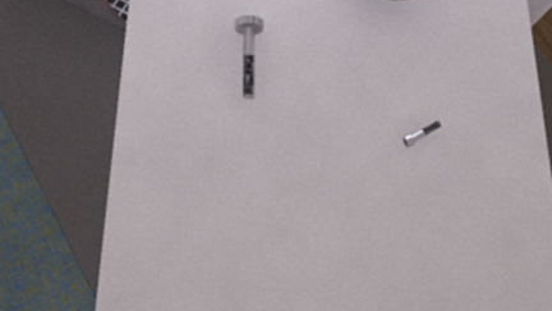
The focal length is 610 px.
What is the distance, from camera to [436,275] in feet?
1.222

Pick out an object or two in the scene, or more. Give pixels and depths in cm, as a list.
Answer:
- bolt [248,50]: 38.8 cm

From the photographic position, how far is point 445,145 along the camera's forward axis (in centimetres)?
39.4

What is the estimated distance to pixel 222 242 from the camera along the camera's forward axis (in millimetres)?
370

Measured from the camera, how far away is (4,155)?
65.16 inches

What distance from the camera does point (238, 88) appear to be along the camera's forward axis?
39.5 cm

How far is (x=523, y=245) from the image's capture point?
380 mm
